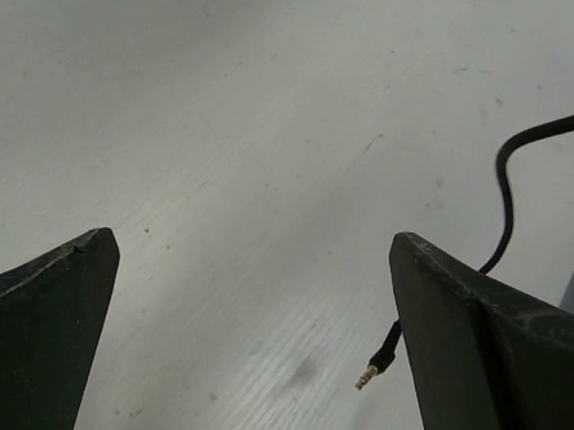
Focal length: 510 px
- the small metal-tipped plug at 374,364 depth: 259 millimetres
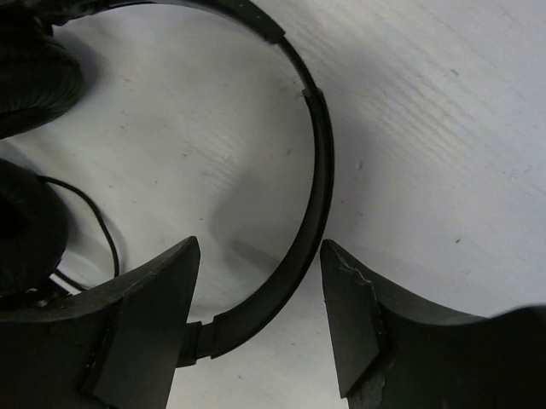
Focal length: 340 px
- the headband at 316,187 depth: 145 millimetres
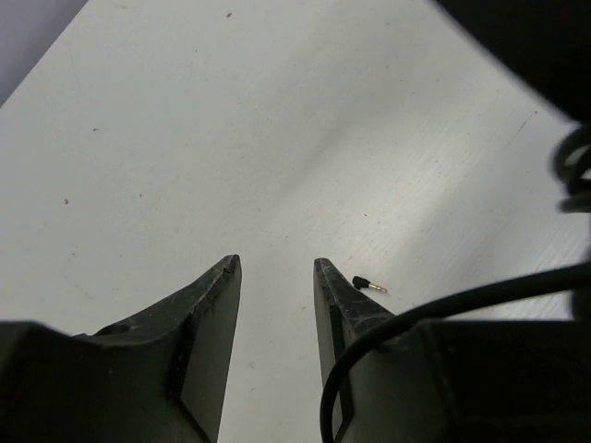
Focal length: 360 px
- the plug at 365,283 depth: 299 millimetres
